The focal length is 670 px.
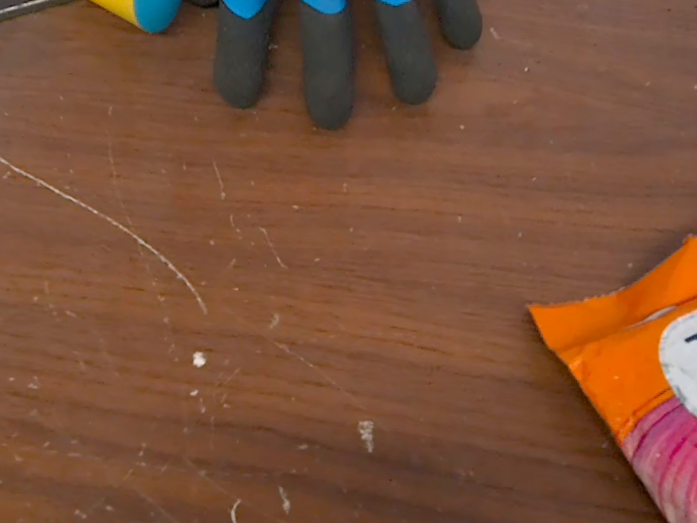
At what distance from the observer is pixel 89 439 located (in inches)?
7.76

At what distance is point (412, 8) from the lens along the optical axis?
27.4 centimetres

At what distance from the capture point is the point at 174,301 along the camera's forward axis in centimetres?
22.5

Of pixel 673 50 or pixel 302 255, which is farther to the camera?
pixel 673 50

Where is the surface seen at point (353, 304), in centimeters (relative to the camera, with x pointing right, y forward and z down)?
(0.1, 23.2, 1.4)

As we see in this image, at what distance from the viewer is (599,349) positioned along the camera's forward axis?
21.4cm

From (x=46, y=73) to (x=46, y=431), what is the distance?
0.152 meters

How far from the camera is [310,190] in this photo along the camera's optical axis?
0.256 meters

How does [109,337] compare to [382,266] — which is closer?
[109,337]

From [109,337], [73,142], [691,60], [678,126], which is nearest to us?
[109,337]

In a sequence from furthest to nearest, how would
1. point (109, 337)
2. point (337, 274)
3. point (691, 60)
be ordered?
point (691, 60) → point (337, 274) → point (109, 337)

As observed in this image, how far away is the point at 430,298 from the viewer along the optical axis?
0.774 feet

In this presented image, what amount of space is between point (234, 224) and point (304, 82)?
61 mm

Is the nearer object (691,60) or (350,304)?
(350,304)

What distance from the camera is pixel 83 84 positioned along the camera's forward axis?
274mm

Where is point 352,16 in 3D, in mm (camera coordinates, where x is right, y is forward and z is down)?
(0, 302, -98)

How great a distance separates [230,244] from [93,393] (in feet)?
0.228

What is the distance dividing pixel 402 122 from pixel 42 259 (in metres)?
0.148

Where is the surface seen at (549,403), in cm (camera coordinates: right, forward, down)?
(6.2, 21.9, 4.3)

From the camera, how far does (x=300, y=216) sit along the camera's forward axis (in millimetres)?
249

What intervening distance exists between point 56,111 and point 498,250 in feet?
0.596

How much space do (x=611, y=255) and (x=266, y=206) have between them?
124mm

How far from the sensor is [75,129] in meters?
0.262
